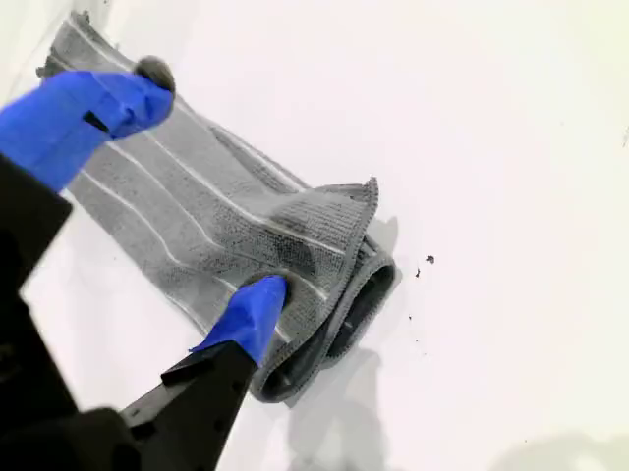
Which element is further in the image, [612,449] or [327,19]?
[327,19]

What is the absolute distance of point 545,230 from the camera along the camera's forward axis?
176 millimetres

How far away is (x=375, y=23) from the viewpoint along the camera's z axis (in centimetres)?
22.7

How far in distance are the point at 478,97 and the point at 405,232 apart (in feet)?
0.22

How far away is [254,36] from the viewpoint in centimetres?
27.2

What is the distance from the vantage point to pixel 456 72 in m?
0.20

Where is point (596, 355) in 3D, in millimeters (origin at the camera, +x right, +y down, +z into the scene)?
(102, 44, 163)

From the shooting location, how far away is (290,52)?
0.837ft

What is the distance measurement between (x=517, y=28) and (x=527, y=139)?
0.05 m

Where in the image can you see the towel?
(197, 216)

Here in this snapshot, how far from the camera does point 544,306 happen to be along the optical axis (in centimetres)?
17.5

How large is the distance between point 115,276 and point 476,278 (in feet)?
0.76

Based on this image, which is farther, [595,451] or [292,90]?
[292,90]

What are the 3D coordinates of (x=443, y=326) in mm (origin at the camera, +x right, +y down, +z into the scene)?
(55, 40, 194)

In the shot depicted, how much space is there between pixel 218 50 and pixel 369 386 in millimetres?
223

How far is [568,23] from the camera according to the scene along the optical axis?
0.583ft

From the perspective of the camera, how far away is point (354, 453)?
0.21m
